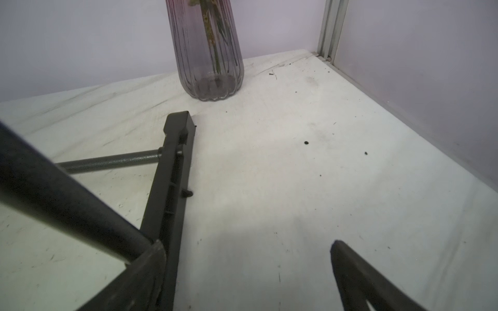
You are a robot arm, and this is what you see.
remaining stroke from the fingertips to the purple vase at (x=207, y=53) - 20.4 centimetres.
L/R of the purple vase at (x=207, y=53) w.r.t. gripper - Left.
